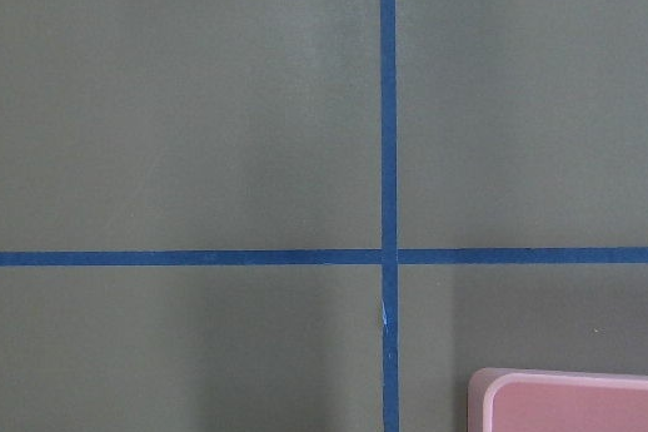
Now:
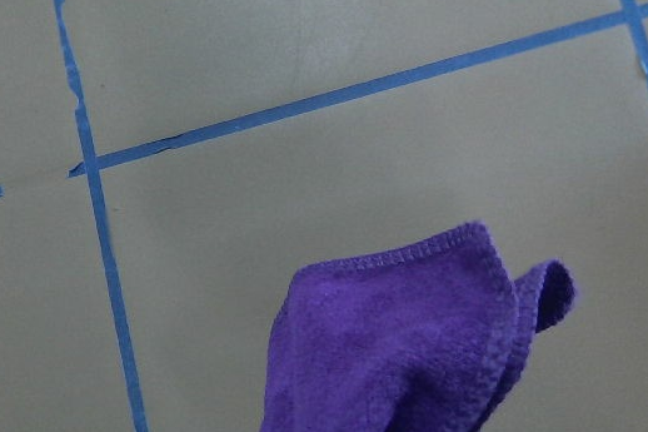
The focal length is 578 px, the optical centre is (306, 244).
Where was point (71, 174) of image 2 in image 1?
out of view
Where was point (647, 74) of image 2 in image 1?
[385, 326]
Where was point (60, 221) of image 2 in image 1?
out of view
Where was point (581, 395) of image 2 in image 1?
out of view
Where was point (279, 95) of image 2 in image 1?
[30, 242]
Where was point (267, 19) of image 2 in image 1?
[40, 160]
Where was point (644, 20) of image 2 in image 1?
[400, 266]
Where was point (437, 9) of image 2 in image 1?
[203, 197]
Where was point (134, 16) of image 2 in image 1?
out of view
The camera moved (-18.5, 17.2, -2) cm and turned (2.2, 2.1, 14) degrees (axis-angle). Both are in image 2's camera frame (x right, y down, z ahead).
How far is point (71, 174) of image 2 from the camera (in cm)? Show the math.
Match in image 1: out of view, so can't triangulate
Depth by eye ≈ 43.4 cm
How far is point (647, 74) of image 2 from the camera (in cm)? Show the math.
Match in image 1: (385, 326)
Lens distortion: small
Corrected for the turn = (385, 326) rotated by (-2.2, -2.1, -14) degrees = (384, 329)
Shift in x = 384 − 647 = -263 px
Pixels from centre = 384 − 306 = 78 px
Depth = (focal length × move right − pixels from centre × move ahead) ÷ shift = (578 × (-18.5) − 78 × (-2)) ÷ (-263) = (-10693 − (-156)) ÷ (-263) = -10537 ÷ (-263) = 40.1 cm
